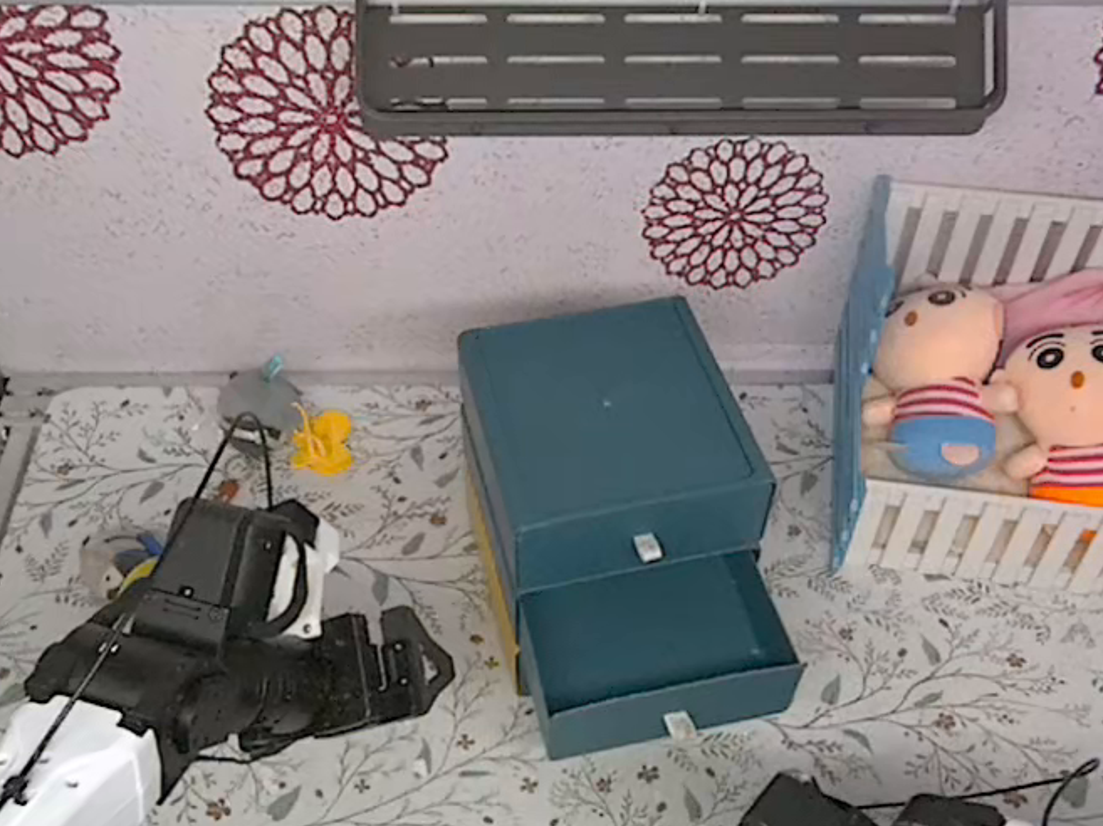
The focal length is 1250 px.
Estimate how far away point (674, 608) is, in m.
0.955
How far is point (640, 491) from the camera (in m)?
0.865
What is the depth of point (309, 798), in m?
0.963
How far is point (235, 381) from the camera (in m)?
1.145
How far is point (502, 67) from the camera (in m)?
0.958
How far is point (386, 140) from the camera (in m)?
1.090
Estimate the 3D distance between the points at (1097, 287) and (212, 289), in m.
0.818
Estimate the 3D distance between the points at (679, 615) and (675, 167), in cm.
42.1
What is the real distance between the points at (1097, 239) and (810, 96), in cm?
33.7
